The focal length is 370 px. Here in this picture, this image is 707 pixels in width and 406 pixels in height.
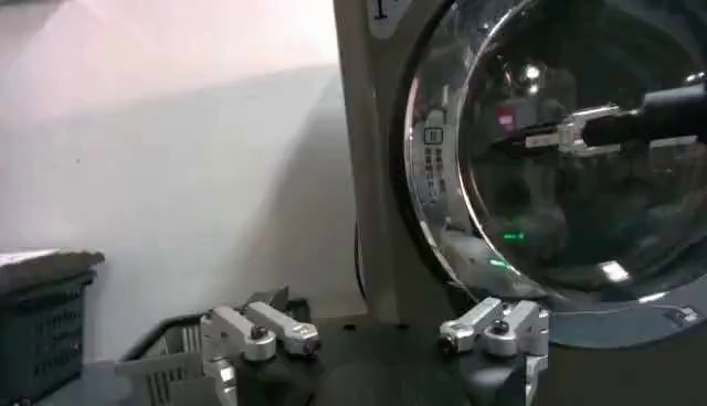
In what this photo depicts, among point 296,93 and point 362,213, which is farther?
point 296,93

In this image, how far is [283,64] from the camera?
124.7 centimetres

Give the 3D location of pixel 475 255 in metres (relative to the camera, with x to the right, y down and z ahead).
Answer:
(0.154, 0.064, 0.449)

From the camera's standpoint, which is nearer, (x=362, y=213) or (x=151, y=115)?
(x=362, y=213)

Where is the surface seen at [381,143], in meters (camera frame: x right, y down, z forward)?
(0.042, -0.081, 0.496)

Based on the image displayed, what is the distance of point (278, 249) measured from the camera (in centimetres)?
129.0

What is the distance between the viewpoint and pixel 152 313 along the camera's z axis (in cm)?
134.0

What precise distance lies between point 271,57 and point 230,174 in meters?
0.429

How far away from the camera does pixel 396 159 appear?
46.9 cm

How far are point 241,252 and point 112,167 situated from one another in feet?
1.859

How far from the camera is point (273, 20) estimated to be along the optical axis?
4.067 ft

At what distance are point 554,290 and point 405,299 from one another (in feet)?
0.607

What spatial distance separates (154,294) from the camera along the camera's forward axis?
1335 mm

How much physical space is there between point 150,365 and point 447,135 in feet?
2.554

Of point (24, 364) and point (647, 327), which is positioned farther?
point (24, 364)

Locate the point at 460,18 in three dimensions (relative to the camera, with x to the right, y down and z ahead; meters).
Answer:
(0.132, -0.225, 0.439)

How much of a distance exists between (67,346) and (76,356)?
69mm

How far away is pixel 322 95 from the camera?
1248mm

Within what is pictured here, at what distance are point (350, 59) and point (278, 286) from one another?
971 mm

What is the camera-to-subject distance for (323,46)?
1.239 metres

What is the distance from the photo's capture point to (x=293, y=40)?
1239 mm
